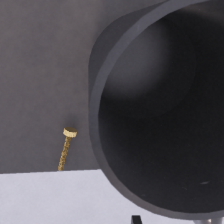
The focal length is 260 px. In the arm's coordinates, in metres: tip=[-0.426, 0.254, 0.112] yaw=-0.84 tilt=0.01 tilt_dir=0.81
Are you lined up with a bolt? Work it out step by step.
Bolt: pixel (66, 144)
Where the gripper would land: (72, 163)
Gap right in the image: about -0.004 m
Gap up in the image: about 0.018 m
Image right, in the arm's axes = (cos(yaw), sin(yaw)) = (cos(-0.84), sin(-0.84)) = (0.667, -0.745)
Image up, in the arm's axes = (-sin(yaw), cos(yaw)) = (0.745, 0.667)
Move = gap right * image right + gap up * image up = -0.004 * (0.667, -0.745) + 0.018 * (0.745, 0.667) = (0.011, 0.015) m
Goal = tip + move = (-0.426, 0.254) + (0.011, 0.015) = (-0.415, 0.269) m
Length of the move = sqrt(0.011^2 + 0.015^2) = 0.019 m
Lined up (within 0.02 m)? 0.019 < 0.02, so yes
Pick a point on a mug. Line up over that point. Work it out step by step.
Mug: pixel (193, 106)
Where the gripper would land: (72, 163)
Gap right in the image: about 0.077 m
Gap up in the image: about 0.054 m
Image right, in the arm's axes = (cos(yaw), sin(yaw)) = (cos(-0.84), sin(-0.84)) = (0.667, -0.745)
Image up, in the arm's axes = (-sin(yaw), cos(yaw)) = (0.745, 0.667)
Move = gap right * image right + gap up * image up = 0.077 * (0.667, -0.745) + 0.054 * (0.745, 0.667) = (0.092, -0.021) m
Goal = tip + move = (-0.426, 0.254) + (0.092, -0.021) = (-0.334, 0.233) m
Length of the move = sqrt(0.092^2 + (-0.021)^2) = 0.094 m
Lined up to begin with (within 0.02 m)? 0.094 >= 0.02, so no
